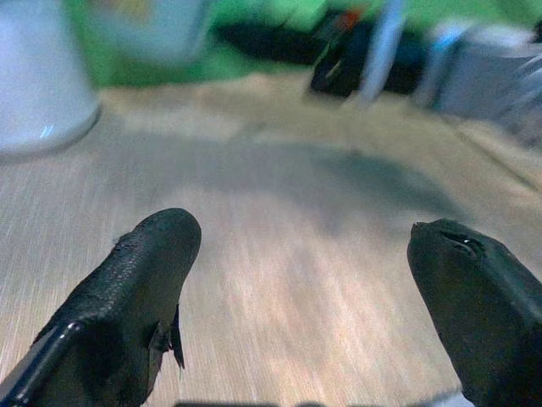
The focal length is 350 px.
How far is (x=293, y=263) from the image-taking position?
205mm

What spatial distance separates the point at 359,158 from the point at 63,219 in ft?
0.723

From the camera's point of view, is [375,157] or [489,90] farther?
[375,157]

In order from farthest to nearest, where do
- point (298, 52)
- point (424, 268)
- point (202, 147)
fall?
point (202, 147) → point (298, 52) → point (424, 268)

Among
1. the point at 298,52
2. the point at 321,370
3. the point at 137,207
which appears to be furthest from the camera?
the point at 137,207

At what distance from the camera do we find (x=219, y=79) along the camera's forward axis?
368 mm

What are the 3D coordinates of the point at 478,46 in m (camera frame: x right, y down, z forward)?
(0.106, -0.081, 0.178)

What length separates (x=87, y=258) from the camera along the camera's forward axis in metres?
0.197

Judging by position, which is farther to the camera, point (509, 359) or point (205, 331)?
point (205, 331)

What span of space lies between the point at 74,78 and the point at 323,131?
203 mm

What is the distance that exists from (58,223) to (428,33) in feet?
0.809

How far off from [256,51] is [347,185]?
0.116 meters

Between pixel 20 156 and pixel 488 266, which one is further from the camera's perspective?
pixel 20 156

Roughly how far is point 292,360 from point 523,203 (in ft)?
0.710

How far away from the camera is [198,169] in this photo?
262mm

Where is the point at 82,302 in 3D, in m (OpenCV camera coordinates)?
(-0.034, 0.017, 0.060)

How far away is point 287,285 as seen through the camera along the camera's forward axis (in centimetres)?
19.3

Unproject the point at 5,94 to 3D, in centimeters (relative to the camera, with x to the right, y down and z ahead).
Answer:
(-17.5, -7.1, 22.4)

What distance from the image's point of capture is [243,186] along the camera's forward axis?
252 mm

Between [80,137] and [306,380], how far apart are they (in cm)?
24.9

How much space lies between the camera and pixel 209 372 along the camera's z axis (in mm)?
157

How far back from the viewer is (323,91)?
0.665 ft

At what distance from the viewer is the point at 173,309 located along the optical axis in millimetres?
84
